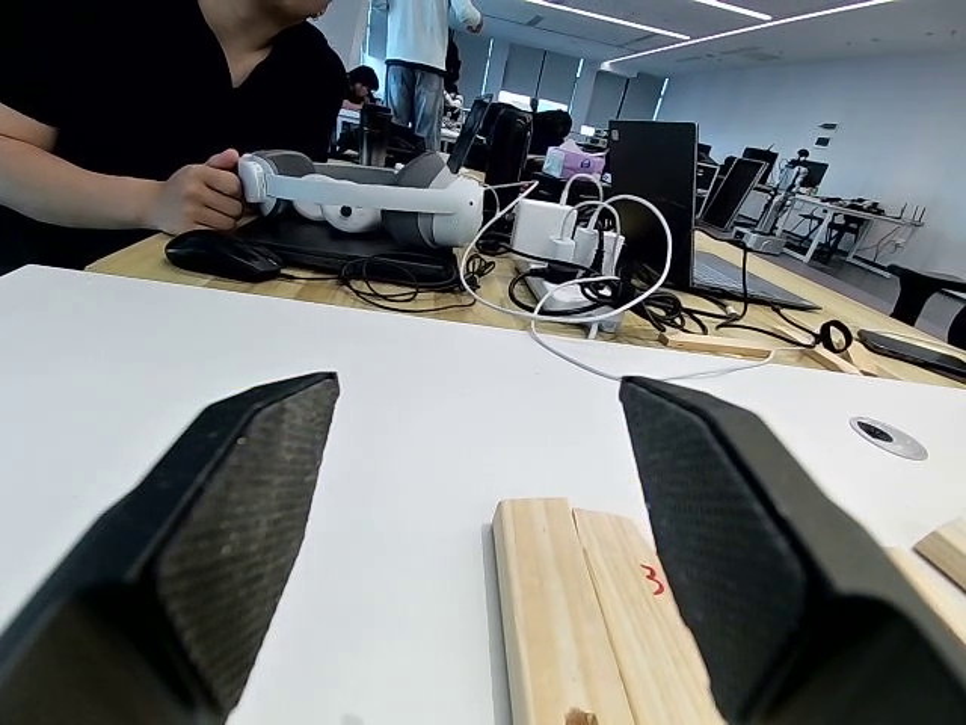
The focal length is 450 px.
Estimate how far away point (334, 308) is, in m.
0.450
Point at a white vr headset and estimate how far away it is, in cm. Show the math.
Location: (427, 204)
Opposite edges: (244, 198), (481, 200)
Span in the image = sqrt((481 - 244)^2 + (200 - 198)^2) = 237 px
True span: about 27.8 cm
Distance = focal length * true span / span in the image = 450 * 27.8 / 237 = 52.8 cm
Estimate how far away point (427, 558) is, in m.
0.218
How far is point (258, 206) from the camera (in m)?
0.556
